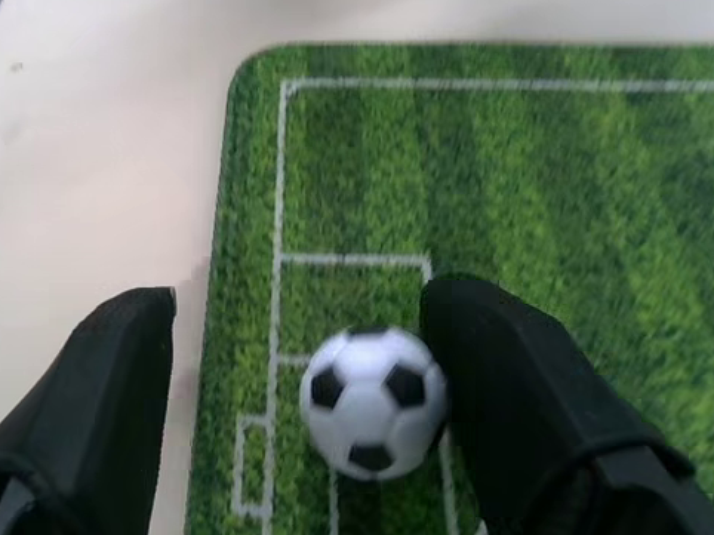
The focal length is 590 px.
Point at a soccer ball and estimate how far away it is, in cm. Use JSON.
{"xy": [372, 390], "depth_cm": 8.3}
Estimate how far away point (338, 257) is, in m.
0.115
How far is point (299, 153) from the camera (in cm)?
12.8
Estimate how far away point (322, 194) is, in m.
0.122
